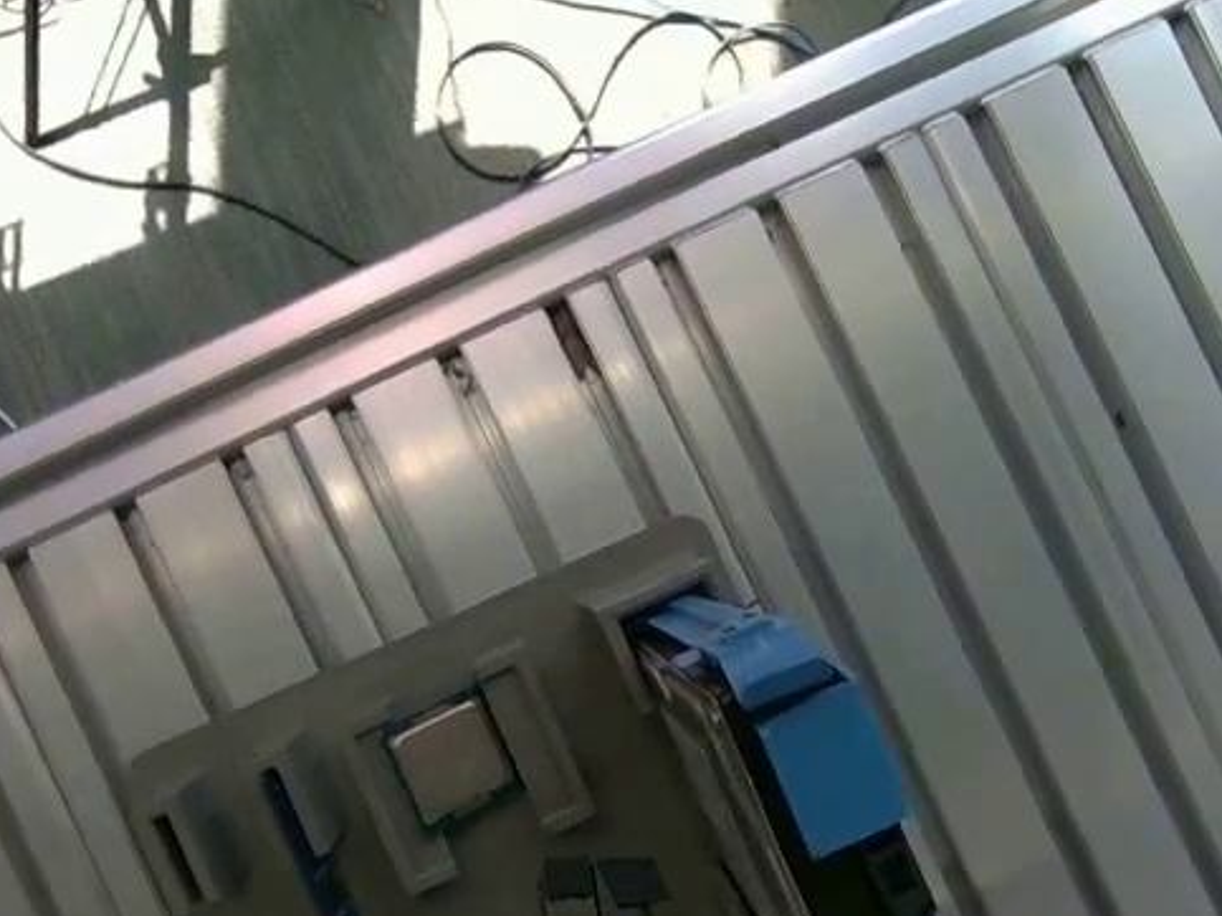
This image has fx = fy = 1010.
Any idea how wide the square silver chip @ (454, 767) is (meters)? 0.032 meters
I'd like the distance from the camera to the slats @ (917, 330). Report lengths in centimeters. 34.2 centimeters
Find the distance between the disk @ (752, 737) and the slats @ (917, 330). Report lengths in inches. 8.5 inches
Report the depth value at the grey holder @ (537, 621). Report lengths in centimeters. 32.7 centimeters
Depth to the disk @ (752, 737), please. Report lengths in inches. 7.0 inches
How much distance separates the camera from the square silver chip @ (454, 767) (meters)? 0.317 meters
